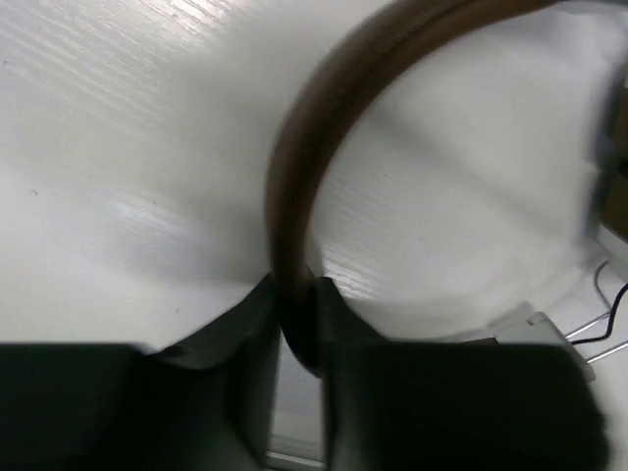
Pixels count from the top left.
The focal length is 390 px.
- brown headband in frame: YES.
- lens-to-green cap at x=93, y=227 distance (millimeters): Green cap not visible.
